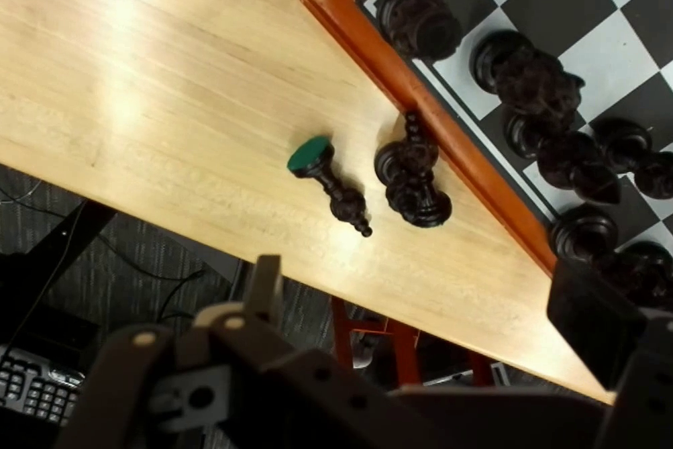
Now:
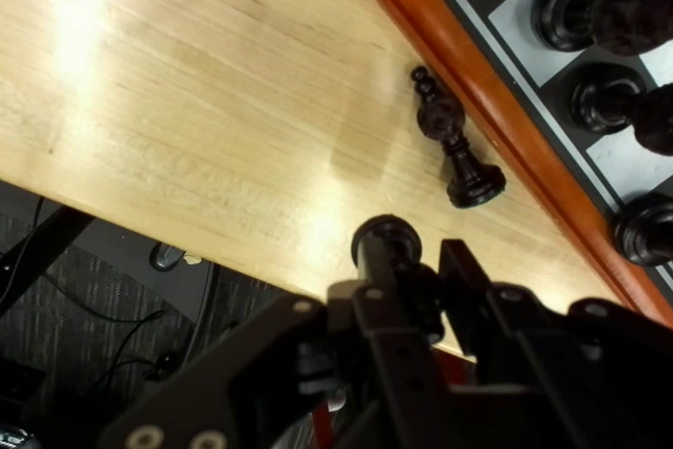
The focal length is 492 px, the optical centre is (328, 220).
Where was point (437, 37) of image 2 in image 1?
[392, 80]
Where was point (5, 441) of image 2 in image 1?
[67, 381]
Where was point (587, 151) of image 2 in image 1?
[524, 171]
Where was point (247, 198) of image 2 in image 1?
[247, 202]
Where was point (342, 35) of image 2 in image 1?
[318, 74]
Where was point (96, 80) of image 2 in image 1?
[125, 111]
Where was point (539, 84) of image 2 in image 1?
[478, 117]
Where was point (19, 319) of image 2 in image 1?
[77, 275]
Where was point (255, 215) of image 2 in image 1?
[254, 216]
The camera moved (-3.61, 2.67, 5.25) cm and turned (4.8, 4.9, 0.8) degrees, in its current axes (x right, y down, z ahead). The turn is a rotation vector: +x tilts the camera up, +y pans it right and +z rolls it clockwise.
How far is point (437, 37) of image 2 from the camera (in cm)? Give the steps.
In image 1: (392, 80)
Lens distortion: small
With the camera's turn undone = (392, 80) rotated by (-4.8, -4.9, -0.8) degrees = (347, 124)
Parallax in x = 347 - 437 = -90 px
Pixels from centre = 347 - 328 = 19 px
Depth = (focal length * move right - pixels from centre * move ahead) / parallax = (492 * (-3.61) - 19 * 5.25) / (-90) = (-1776.12 - 99.75) / (-90) = -1875.87 / (-90) = 20.8 cm
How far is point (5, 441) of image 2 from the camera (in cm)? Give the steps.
In image 1: (67, 381)
Lens distortion: small
With the camera's turn undone = (67, 381) rotated by (-4.8, -4.9, -0.8) degrees = (3, 442)
Parallax in x = 3 - 5 = -2 px, too small to triangulate
Depth ~ 65.0 cm
